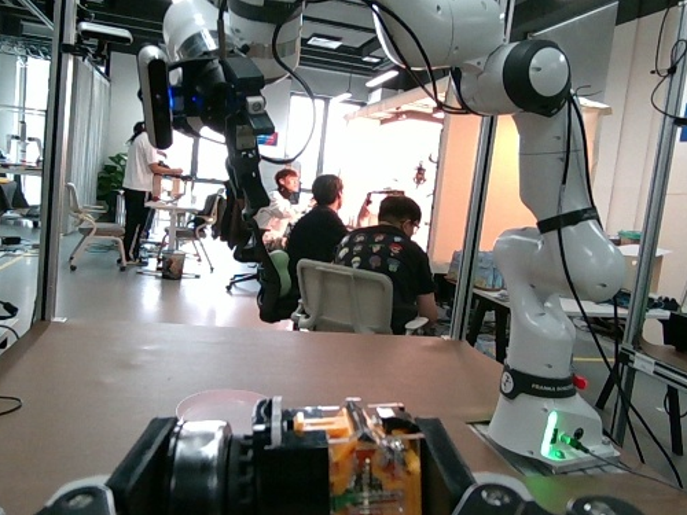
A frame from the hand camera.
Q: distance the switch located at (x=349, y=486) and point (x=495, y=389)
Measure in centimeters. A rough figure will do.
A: ~125 cm
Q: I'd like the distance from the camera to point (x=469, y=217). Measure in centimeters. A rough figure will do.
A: It's 160 cm away.
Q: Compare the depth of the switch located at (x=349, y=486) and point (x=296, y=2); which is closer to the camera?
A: Looks like the switch located at (x=349, y=486).
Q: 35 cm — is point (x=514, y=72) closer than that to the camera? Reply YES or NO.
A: NO
